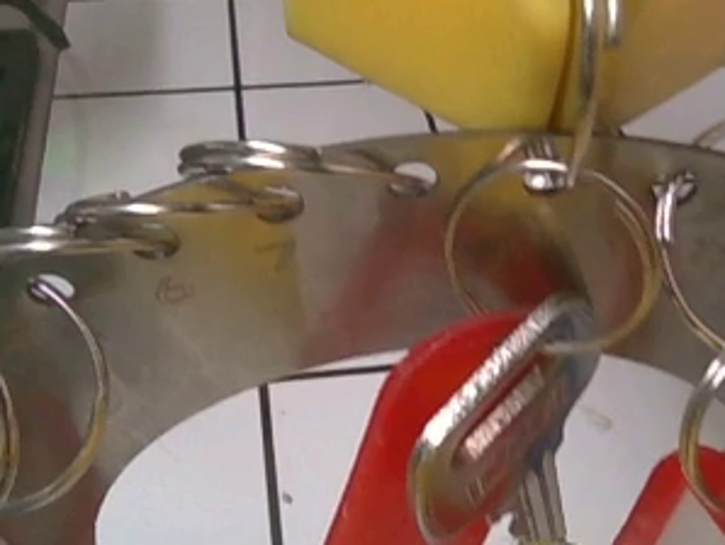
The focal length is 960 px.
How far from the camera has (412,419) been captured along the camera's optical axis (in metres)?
0.09

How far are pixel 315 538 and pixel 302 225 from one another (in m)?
0.27

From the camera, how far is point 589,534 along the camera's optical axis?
0.34m

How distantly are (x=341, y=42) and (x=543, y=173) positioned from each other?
25 millimetres

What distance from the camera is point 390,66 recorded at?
3.53 inches

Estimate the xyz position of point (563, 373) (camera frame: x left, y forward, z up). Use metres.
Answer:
(-0.020, 0.093, -0.010)

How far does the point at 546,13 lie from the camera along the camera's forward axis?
71 millimetres

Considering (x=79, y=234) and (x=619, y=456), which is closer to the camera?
(x=79, y=234)

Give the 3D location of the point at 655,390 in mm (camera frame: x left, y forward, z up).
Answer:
(-120, 391, -48)

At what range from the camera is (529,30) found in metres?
0.07

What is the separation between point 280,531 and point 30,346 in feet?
0.83

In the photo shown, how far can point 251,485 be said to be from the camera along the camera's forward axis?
35.6cm

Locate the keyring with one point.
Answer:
(351,290)

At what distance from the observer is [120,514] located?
34.6 centimetres

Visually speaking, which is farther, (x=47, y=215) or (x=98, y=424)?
(x=47, y=215)

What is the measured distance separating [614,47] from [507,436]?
39 mm

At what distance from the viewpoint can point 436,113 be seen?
8.8 cm

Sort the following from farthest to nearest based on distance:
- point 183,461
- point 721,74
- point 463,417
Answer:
point 721,74 → point 183,461 → point 463,417
